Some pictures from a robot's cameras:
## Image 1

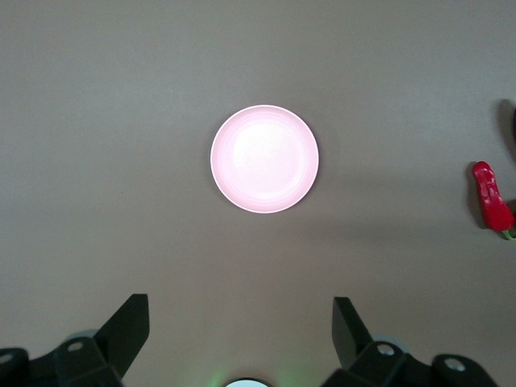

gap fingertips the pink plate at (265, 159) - 17.4 inches
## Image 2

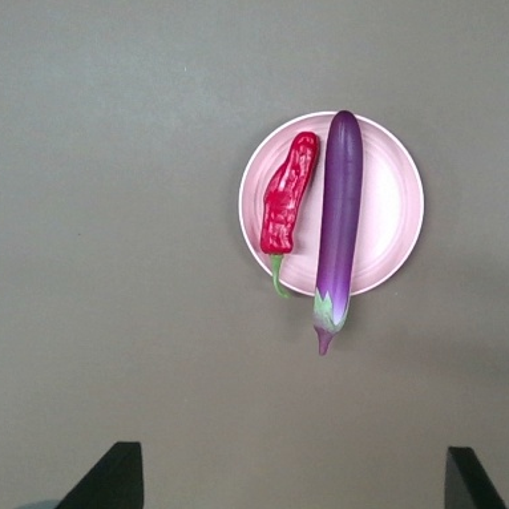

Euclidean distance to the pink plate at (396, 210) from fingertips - 17.0 inches
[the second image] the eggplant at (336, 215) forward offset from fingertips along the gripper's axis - 14.8 inches
